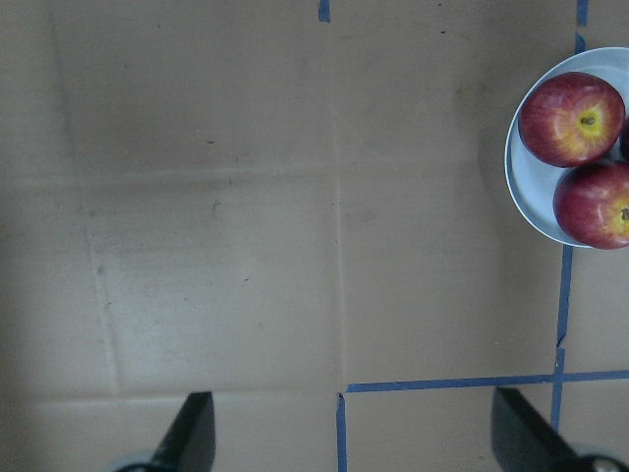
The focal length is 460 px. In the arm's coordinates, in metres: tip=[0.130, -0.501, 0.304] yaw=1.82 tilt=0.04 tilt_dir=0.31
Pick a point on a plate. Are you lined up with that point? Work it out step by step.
Plate: pixel (532, 179)
Spot straight below the gripper: (329, 251)
Gap right in the image ≈ 0.194 m
Gap up in the image ≈ 0.065 m
Image right, in the arm's axes = (cos(yaw), sin(yaw)) = (cos(1.82), sin(1.82)) = (-0.247, 0.969)
Image up, in the arm's axes = (-sin(yaw), cos(yaw)) = (-0.969, -0.247)
Move = gap right * image right + gap up * image up = 0.194 * (-0.247, 0.969) + 0.065 * (-0.969, -0.247) = (-0.111, 0.172) m
Goal = tip + move = (0.130, -0.501) + (-0.111, 0.172) = (0.019, -0.329) m
Distance to move = sqrt((-0.111)^2 + 0.172^2) = 0.205 m
Lined up (within 0.02 m)? 0.205 >= 0.02, so no
